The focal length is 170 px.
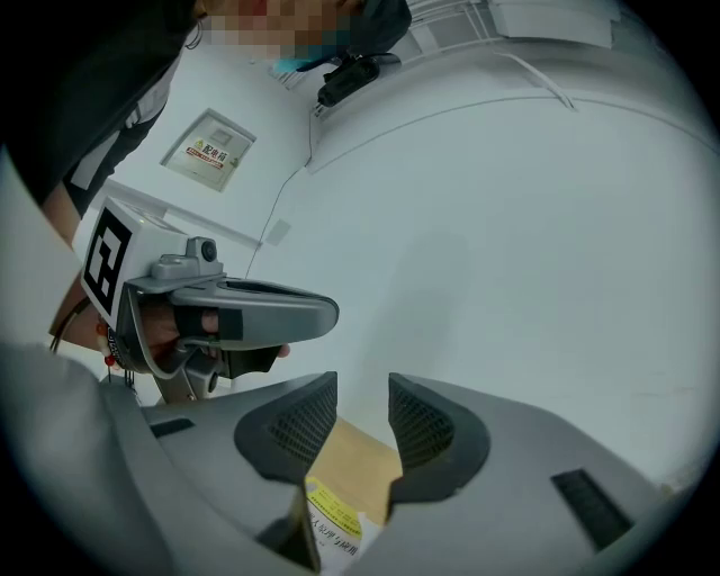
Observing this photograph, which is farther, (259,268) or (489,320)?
(259,268)

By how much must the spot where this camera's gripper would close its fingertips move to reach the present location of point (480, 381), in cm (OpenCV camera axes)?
(29.9, 17.9, 22.7)

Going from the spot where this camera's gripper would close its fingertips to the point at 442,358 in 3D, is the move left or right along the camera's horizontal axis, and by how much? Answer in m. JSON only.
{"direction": "right", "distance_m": 0.221}

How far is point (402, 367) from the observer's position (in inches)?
18.14

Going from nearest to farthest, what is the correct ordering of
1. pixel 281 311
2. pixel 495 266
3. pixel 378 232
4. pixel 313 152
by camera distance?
pixel 281 311
pixel 495 266
pixel 378 232
pixel 313 152

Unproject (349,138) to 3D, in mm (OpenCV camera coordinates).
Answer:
(-88, -1088, 1014)

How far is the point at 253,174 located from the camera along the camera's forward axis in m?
0.97

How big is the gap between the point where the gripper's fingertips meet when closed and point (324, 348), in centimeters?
59.2

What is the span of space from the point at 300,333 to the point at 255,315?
0.097 feet

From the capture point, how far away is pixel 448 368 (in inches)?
15.31

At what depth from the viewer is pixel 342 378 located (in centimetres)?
56.2

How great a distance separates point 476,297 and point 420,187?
0.45 meters

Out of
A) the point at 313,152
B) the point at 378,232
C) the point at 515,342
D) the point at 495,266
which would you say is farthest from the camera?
the point at 313,152

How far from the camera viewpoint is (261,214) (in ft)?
3.43

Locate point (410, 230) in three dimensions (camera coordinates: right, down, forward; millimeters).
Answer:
(169, -198, 561)

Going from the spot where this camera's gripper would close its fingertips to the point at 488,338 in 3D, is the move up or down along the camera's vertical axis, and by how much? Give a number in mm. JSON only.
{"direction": "down", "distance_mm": 72}

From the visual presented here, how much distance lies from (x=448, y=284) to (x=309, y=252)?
702 millimetres

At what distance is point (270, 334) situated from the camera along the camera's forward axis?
89mm

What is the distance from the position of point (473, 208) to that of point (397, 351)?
1.629ft

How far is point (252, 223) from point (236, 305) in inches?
48.29

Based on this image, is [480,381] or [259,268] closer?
[480,381]

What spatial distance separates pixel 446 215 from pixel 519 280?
0.962 ft

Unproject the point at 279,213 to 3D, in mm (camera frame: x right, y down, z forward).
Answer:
(-586, -530, 1096)

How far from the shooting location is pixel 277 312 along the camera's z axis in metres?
0.09

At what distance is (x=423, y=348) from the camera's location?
44.2 centimetres

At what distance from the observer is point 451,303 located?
0.43m

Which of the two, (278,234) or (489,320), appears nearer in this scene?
(489,320)
